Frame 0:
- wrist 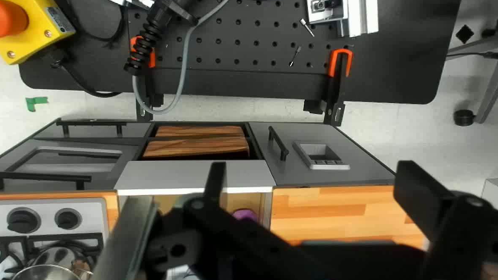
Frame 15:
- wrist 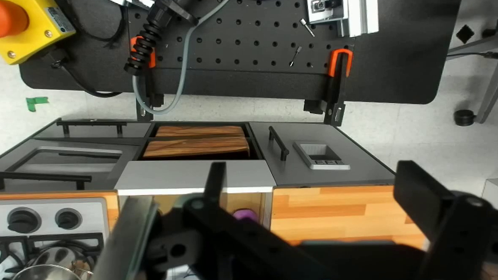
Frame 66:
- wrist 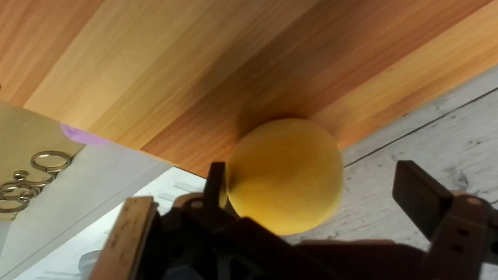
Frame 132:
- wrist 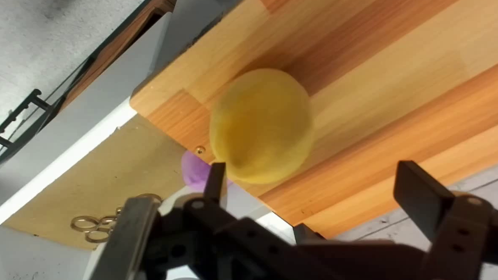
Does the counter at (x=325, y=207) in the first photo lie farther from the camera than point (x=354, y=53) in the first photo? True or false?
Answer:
True.
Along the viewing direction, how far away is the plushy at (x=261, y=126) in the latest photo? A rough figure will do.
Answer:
165 mm.
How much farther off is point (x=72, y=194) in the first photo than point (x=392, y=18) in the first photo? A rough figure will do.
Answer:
134 mm.
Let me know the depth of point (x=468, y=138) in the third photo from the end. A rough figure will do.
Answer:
1454 mm.
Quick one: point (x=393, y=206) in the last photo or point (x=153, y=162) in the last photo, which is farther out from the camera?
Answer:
Point (x=153, y=162) in the last photo.
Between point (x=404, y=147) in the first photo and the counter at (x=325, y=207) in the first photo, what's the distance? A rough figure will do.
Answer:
919 mm.
